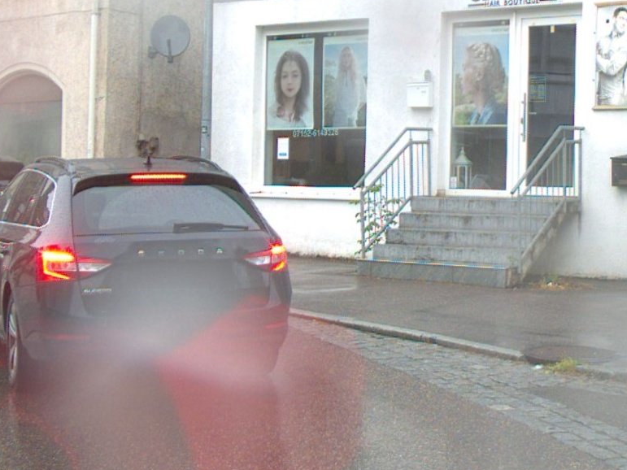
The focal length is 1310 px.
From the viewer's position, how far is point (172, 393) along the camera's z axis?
8.37 meters

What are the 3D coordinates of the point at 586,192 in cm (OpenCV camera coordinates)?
(339, -50, 1608)

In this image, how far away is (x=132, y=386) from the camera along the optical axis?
8.58 meters

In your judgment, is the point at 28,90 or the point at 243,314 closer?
the point at 243,314

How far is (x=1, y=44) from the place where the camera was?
2388cm

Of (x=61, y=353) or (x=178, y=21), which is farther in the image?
(x=178, y=21)

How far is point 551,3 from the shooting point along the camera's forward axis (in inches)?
645

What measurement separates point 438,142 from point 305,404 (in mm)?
9749

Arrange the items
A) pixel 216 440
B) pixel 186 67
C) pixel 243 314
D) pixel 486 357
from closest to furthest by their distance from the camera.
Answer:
pixel 216 440
pixel 243 314
pixel 486 357
pixel 186 67

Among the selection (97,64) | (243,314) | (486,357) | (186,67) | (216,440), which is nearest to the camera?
(216,440)

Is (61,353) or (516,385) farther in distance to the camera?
(516,385)

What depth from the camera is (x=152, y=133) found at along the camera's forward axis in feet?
74.9

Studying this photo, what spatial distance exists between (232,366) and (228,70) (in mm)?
12108

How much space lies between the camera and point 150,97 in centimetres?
2273

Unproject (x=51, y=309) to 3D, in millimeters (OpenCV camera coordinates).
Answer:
(-1568, 423, 8089)

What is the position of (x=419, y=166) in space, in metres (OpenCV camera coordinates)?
(1.43, -0.88, 17.75)

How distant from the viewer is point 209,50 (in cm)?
1969

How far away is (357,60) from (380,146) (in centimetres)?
138

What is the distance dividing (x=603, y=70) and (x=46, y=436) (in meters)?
9.98

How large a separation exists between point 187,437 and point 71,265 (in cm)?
129

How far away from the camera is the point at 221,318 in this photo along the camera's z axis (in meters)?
8.25

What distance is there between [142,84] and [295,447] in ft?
49.5

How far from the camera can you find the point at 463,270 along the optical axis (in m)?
15.3
